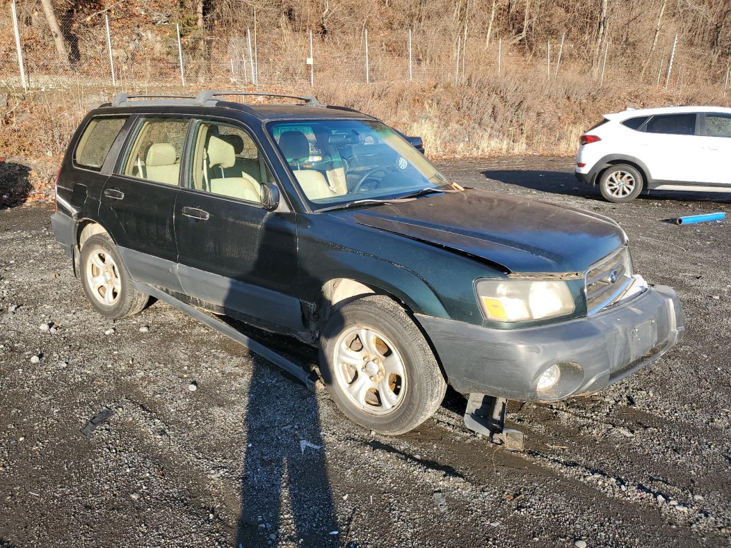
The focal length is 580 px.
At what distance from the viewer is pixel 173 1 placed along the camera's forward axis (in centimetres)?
2717

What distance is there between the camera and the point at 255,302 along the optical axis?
393cm

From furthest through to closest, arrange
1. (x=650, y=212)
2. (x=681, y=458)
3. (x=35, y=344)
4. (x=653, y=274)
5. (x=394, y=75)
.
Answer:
(x=394, y=75), (x=650, y=212), (x=653, y=274), (x=35, y=344), (x=681, y=458)

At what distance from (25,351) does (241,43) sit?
2198cm

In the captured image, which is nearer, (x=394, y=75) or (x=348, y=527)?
(x=348, y=527)

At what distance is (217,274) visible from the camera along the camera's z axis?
413cm

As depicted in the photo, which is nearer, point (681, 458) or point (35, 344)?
point (681, 458)

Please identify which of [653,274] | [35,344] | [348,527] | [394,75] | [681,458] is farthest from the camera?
[394,75]

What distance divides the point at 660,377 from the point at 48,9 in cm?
2518

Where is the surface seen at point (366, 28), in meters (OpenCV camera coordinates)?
(0.04, -12.67, 30.16)

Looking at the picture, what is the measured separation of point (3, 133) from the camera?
13.6m

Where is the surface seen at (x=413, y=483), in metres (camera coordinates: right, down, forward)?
(0.24, 1.07, 2.97)

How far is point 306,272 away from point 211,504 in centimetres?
143

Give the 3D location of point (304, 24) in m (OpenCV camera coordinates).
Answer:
(-3.10, -12.73, 29.81)

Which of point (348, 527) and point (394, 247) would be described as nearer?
point (348, 527)

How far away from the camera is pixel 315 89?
2188cm

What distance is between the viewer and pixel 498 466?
3.11m

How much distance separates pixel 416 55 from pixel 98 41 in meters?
13.2

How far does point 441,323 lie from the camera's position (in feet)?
9.96

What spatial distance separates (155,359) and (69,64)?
61.3 feet

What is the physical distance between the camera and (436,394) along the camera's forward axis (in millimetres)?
3137

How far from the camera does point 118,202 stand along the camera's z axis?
15.5ft

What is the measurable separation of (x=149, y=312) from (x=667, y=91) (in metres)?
29.3
